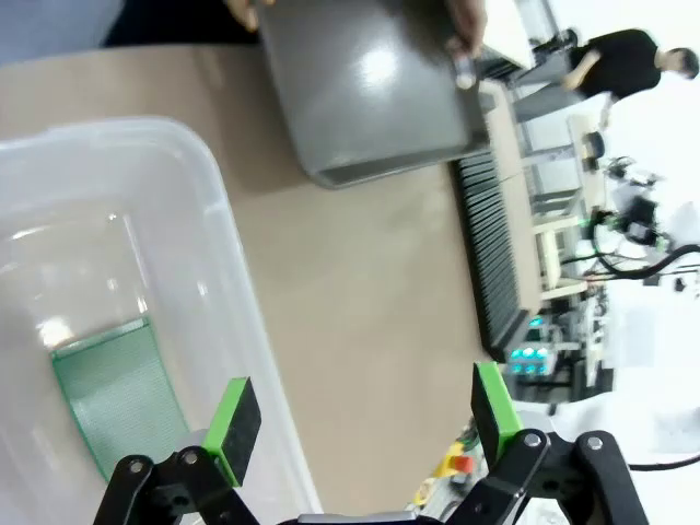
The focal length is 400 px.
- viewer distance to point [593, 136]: 218.0 centimeters
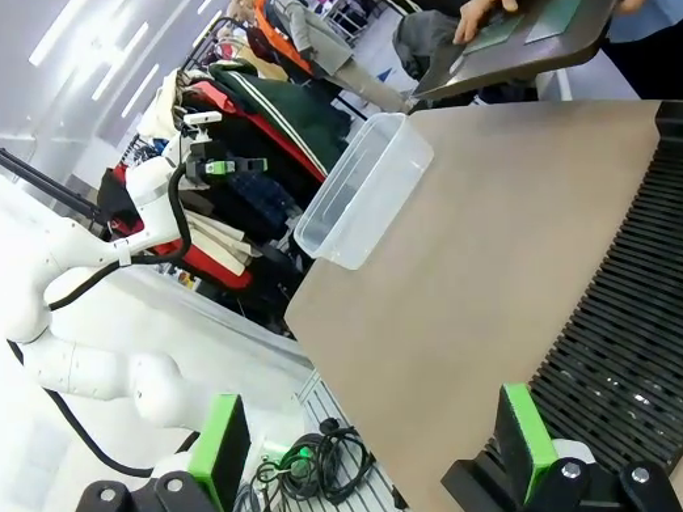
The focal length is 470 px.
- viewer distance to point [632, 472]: 8.6 centimeters
